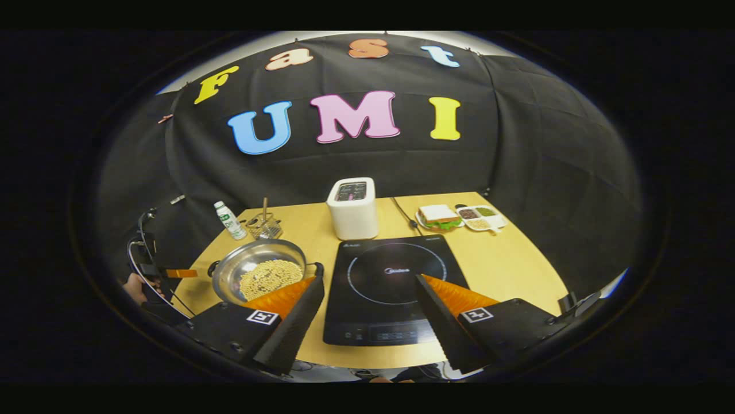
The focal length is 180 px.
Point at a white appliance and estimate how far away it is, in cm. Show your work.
Position in the image: (351, 200)
Edges: (330, 211), (375, 207)
Size in pixels = sqrt((375 - 330)^2 + (211 - 207)^2) = 45 px
Real size: about 12.1 cm
Depth = focal length * real size / size in pixels = 180 * 12.1 / 45 = 48.4 cm
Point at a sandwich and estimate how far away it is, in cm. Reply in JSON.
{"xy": [443, 222], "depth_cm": 48.6}
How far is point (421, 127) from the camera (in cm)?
64.4
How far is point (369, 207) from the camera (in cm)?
45.3
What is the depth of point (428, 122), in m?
0.625
